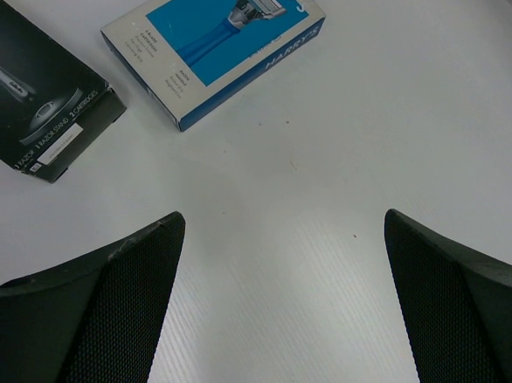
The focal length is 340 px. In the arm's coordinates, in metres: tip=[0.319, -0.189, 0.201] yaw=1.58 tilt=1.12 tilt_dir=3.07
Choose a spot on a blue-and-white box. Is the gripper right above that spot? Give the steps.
Blue-and-white box: pixel (198, 42)
Going straight down, the gripper lands at: (249, 238)
Error right in the picture: about -0.055 m
Error up in the picture: about 0.181 m
Picture right, in the arm's axes = (cos(yaw), sin(yaw)) = (cos(1.58), sin(1.58)) = (-0.009, 1.000)
Picture up, in the arm's axes = (-sin(yaw), cos(yaw)) = (-1.000, -0.009)
Move = error right * picture right + error up * picture up = -0.055 * (-0.009, 1.000) + 0.181 * (-1.000, -0.009) = (-0.181, -0.057) m
Target = tip + move = (0.319, -0.189) + (-0.181, -0.057) = (0.138, -0.246) m
Distance to move = sqrt((-0.181)^2 + (-0.057)^2) = 0.190 m
Lined up (within 0.02 m)? 0.190 >= 0.02, so no
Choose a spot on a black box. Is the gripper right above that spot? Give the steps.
Black box: pixel (57, 104)
Going straight down, the gripper lands at: (249, 238)
Error right in the picture: about -0.159 m
Error up in the picture: about 0.100 m
Picture right, in the arm's axes = (cos(yaw), sin(yaw)) = (cos(1.58), sin(1.58)) = (-0.009, 1.000)
Picture up, in the arm's axes = (-sin(yaw), cos(yaw)) = (-1.000, -0.009)
Move = error right * picture right + error up * picture up = -0.159 * (-0.009, 1.000) + 0.100 * (-1.000, -0.009) = (-0.099, -0.160) m
Target = tip + move = (0.319, -0.189) + (-0.099, -0.160) = (0.220, -0.349) m
Distance to move = sqrt((-0.099)^2 + (-0.160)^2) = 0.188 m
Lined up (within 0.02 m)? 0.188 >= 0.02, so no
